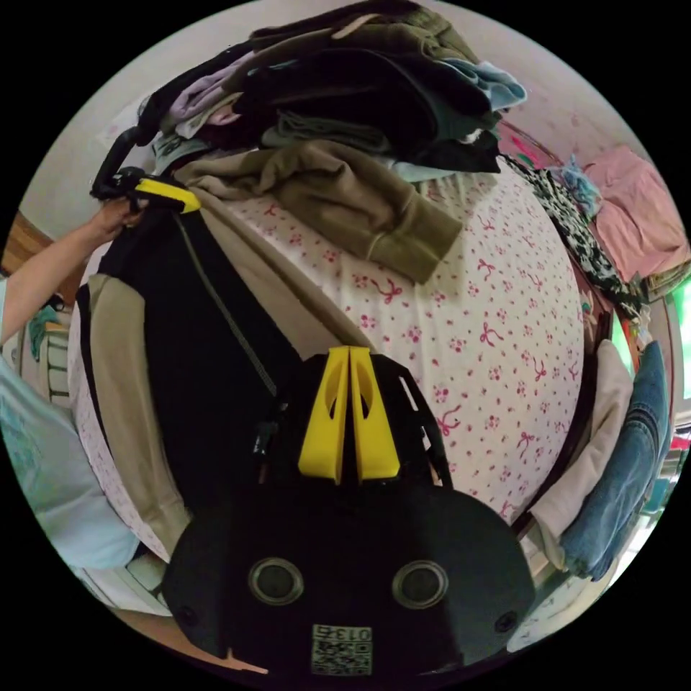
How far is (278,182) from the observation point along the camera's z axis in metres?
0.186

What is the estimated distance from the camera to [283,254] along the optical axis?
197 mm

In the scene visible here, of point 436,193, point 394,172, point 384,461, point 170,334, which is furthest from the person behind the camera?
point 436,193

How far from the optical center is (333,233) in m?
0.187

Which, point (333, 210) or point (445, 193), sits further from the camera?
point (445, 193)

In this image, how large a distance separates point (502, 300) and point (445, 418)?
147 millimetres

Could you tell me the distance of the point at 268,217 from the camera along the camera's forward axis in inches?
8.25

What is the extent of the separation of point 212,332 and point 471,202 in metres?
0.372

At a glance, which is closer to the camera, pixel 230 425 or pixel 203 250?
pixel 230 425

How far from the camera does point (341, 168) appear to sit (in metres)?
0.144

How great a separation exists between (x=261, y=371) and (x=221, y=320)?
0.235 feet

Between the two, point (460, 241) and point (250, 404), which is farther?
point (460, 241)

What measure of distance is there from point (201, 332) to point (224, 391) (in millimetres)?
69

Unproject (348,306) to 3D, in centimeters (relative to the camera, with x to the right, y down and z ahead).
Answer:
(0.1, -4.0, 18.3)

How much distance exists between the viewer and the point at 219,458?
0.490 ft

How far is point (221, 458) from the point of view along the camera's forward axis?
0.149 meters

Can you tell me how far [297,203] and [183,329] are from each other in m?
0.192

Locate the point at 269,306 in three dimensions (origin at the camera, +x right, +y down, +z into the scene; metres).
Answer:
(-0.074, -0.041, 0.179)

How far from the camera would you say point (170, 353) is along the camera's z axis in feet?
0.559

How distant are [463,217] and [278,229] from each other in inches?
9.28

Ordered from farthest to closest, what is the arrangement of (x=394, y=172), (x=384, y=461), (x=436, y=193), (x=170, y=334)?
(x=436, y=193) > (x=170, y=334) > (x=394, y=172) > (x=384, y=461)

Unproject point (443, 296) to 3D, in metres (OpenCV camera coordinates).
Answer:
(0.096, -0.054, 0.183)

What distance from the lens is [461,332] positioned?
176mm
